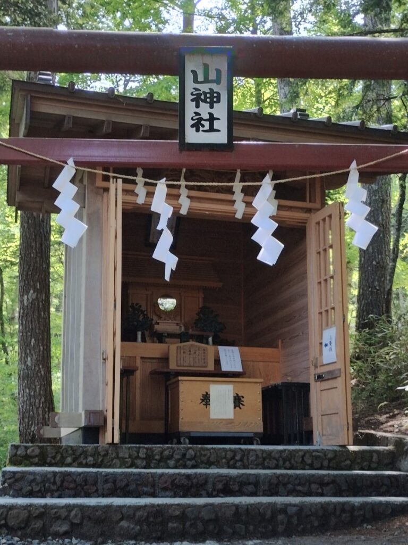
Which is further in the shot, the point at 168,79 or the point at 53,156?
the point at 168,79

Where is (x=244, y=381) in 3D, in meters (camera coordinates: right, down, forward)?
(0.43, 1.17, 7.45)

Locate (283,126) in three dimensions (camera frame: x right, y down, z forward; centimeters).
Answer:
(80, -147, 697)

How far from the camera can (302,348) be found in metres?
7.82

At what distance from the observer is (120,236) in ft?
20.8

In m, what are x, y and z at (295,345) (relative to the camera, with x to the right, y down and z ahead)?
(1.06, 0.85, 8.04)

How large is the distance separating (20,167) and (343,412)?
4.26 meters

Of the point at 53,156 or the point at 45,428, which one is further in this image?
the point at 45,428

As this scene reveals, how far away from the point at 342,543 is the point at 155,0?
46.2 feet

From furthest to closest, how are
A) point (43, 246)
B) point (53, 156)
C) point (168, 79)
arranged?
point (168, 79) > point (43, 246) > point (53, 156)

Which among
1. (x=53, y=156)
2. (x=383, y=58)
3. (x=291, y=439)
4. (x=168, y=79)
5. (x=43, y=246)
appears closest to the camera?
(x=383, y=58)

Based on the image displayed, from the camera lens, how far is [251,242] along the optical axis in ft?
32.4

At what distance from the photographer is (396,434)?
6.74 m

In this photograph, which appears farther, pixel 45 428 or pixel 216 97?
pixel 45 428

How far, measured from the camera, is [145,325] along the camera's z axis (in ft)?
27.8

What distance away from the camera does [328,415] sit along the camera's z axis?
6.69 meters

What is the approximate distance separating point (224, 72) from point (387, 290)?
6.81m

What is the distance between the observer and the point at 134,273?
9.12 metres

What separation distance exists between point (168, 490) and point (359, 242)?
2.40 metres

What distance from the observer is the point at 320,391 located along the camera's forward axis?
688 centimetres

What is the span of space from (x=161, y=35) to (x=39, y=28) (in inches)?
26.5

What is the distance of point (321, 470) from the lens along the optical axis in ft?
19.7

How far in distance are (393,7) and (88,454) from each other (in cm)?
958
